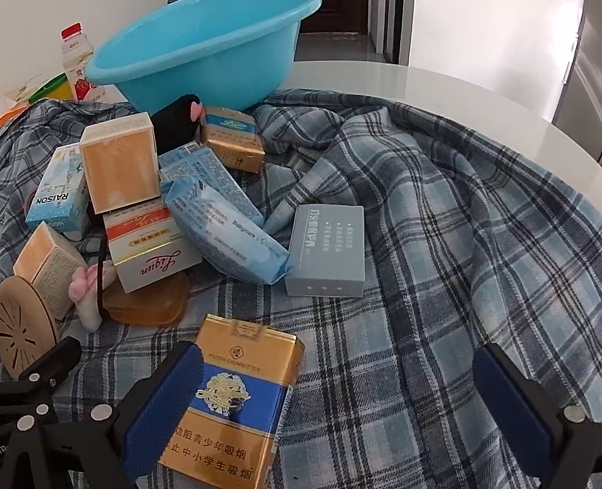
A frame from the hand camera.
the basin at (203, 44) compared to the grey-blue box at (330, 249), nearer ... the grey-blue box
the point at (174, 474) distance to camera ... 126 millimetres
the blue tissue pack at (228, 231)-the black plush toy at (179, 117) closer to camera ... the blue tissue pack
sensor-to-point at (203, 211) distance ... 159 millimetres
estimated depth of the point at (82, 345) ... 179 millimetres
